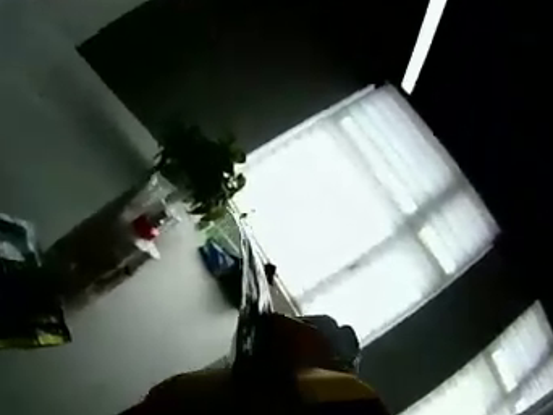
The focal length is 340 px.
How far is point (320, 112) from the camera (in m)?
2.811
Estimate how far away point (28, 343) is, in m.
0.256
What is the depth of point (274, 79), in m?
2.890
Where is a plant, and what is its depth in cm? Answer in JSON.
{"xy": [196, 163], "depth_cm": 114.1}
